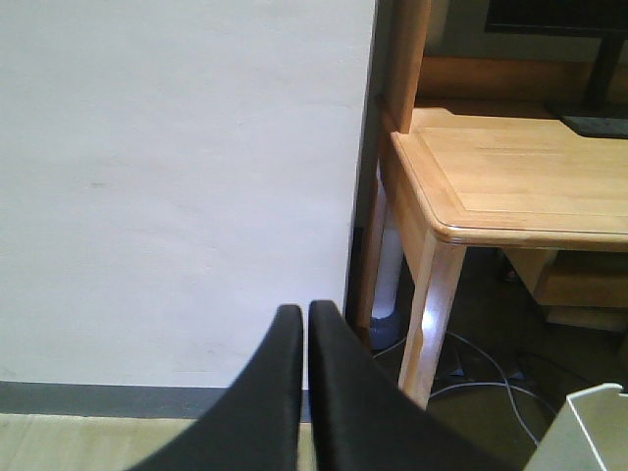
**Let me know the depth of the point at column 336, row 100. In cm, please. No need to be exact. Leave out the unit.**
78

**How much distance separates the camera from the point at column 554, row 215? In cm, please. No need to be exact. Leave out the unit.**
59

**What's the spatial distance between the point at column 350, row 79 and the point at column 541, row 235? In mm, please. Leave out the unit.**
367

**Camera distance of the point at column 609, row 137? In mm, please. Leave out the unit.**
828

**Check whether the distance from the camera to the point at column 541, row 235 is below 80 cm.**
Yes.

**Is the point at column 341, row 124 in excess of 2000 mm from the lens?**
No.

